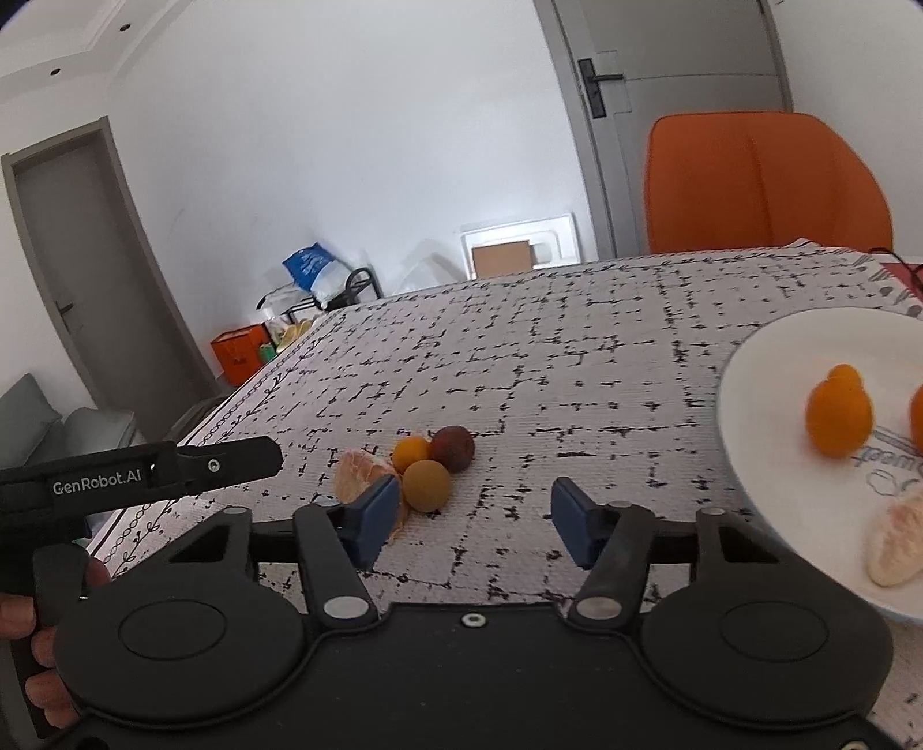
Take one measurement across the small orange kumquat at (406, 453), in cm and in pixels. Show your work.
Real span: about 2.4 cm
Opposite edges: (391, 463), (428, 441)
Span in pixels = sqrt((428 - 391)^2 + (463 - 441)^2) = 43 px
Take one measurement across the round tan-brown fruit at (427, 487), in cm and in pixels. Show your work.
Real span: about 2.7 cm
Opposite edges: (427, 460), (427, 513)
Span in pixels = 513 - 460 = 53 px
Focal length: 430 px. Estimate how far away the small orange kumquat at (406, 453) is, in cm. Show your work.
Depth = focal length * real span / span in pixels = 430 * 2.4 / 43 = 24.0 cm
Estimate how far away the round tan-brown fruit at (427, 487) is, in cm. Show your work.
Depth = focal length * real span / span in pixels = 430 * 2.7 / 53 = 21.9 cm
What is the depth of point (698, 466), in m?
0.184
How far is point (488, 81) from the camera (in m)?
1.302
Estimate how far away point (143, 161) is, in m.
1.780
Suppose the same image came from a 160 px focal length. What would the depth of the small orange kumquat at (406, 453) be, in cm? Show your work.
Depth = focal length * real span / span in pixels = 160 * 2.4 / 43 = 8.9 cm
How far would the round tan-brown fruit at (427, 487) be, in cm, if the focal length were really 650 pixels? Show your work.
Depth = focal length * real span / span in pixels = 650 * 2.7 / 53 = 33.1 cm
